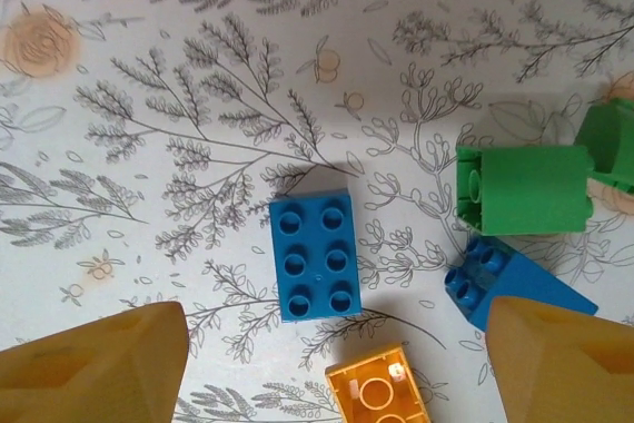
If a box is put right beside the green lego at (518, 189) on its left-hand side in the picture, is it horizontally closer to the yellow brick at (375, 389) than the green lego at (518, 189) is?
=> yes
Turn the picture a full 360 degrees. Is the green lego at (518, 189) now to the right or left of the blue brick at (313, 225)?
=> right
